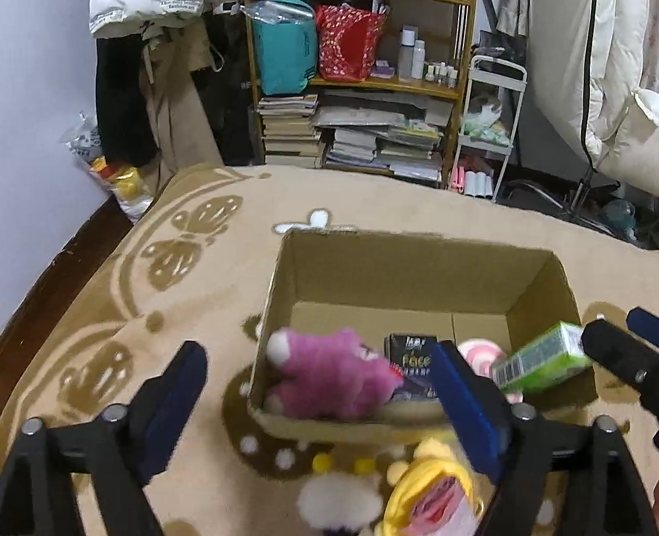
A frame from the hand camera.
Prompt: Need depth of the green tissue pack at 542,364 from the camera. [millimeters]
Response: 178 mm

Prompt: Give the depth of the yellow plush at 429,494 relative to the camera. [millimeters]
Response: 168 mm

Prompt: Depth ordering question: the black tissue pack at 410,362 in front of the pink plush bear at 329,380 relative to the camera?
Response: No

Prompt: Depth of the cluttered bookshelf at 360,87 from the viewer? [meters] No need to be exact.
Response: 0.95 m

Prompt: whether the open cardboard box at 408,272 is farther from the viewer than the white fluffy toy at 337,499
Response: Yes

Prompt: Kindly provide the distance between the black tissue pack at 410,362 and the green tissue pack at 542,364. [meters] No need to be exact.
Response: 0.12 m

